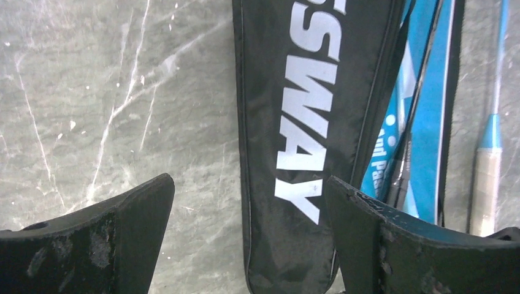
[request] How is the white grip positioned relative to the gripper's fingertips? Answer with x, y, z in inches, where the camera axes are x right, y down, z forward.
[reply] 12.1, 1.1, 7.8
